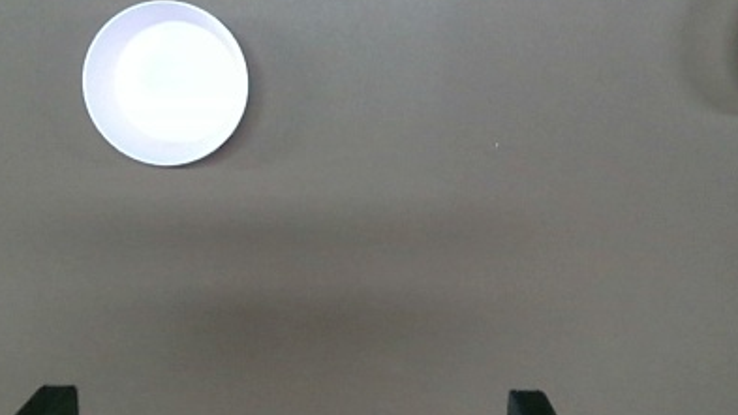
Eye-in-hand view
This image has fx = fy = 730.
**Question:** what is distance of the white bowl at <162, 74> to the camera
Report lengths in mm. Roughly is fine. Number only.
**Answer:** 570

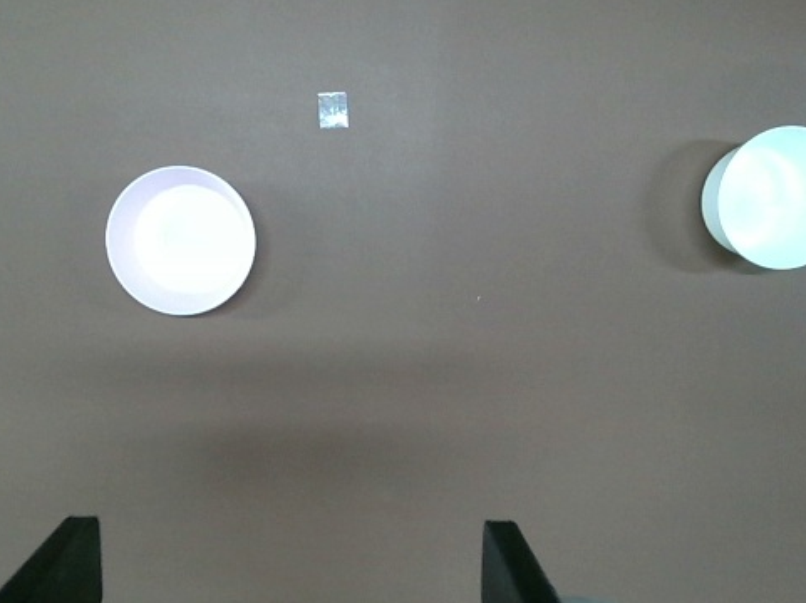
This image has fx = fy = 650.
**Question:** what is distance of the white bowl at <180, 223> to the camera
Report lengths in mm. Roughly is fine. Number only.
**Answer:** 563

